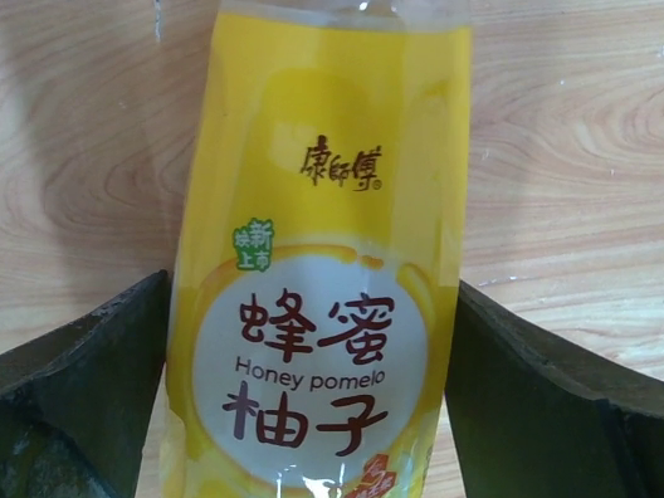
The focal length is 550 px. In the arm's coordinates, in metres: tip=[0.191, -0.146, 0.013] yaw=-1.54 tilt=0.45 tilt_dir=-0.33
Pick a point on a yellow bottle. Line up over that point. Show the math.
Yellow bottle: at (317, 267)
Spot straight below the gripper: (301, 284)
Offset right in the image: about -0.003 m
Offset up in the image: about 0.027 m
Image right, in the arm's axes = (cos(yaw), sin(yaw)) = (cos(-1.54), sin(-1.54)) = (0.031, -1.000)
Image up, in the arm's axes = (-sin(yaw), cos(yaw)) = (1.000, 0.031)
Move = offset right * image right + offset up * image up = -0.003 * (0.031, -1.000) + 0.027 * (1.000, 0.031) = (0.027, 0.004) m
Target = tip + move = (0.191, -0.146) + (0.027, 0.004) = (0.218, -0.142) m
Distance to move = sqrt(0.027^2 + 0.004^2) = 0.027 m
Lined up before the move (within 0.02 m)? 0.027 >= 0.02, so no
